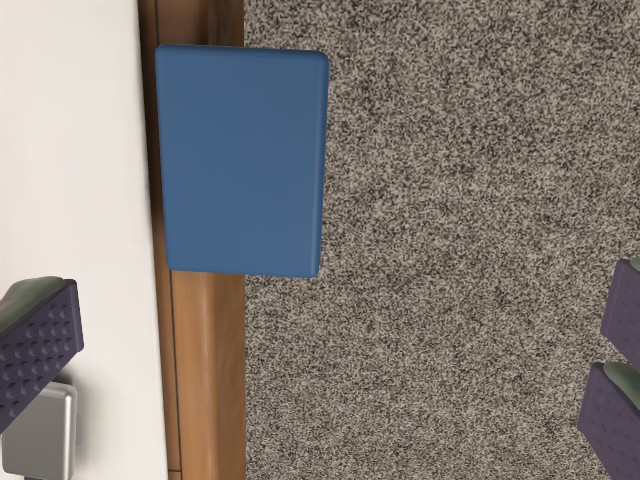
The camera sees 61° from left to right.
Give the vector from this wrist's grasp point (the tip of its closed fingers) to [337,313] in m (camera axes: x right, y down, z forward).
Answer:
(0.035, 0.142, 1.080)

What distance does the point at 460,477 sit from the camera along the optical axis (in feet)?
4.41

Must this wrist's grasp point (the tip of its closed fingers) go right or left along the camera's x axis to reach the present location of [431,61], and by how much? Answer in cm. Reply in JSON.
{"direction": "right", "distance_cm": 20.6}

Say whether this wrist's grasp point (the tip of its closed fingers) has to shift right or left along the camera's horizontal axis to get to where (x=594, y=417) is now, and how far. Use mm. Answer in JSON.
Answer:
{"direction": "right", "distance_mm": 60}

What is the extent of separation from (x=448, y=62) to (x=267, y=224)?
80.4 cm

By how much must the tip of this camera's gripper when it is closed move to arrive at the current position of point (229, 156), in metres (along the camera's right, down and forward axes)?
(-0.057, -0.071, 0.197)

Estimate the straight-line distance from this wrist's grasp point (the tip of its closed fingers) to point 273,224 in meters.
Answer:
0.21

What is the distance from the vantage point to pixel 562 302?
117.5 cm

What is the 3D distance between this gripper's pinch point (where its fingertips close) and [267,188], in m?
0.21

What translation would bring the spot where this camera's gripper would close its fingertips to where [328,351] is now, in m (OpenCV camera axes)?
(0.016, 0.233, 1.113)

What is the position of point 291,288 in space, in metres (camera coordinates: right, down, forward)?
(-0.062, 0.106, 1.194)

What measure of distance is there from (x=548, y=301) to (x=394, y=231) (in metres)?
0.37

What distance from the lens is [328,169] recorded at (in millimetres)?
1101

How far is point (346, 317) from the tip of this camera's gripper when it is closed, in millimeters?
1094

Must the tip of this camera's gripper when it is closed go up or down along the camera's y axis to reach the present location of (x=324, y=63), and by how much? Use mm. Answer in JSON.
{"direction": "up", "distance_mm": 120}

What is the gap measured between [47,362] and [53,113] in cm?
28.8

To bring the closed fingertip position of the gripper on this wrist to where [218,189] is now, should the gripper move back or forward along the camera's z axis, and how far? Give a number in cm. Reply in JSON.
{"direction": "forward", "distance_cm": 20.4}

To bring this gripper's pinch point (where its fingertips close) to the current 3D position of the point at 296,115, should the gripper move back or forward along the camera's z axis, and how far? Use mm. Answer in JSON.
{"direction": "forward", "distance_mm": 187}

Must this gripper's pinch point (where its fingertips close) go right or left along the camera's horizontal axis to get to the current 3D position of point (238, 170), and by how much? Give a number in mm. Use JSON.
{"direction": "left", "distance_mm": 52}

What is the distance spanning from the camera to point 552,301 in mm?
1176
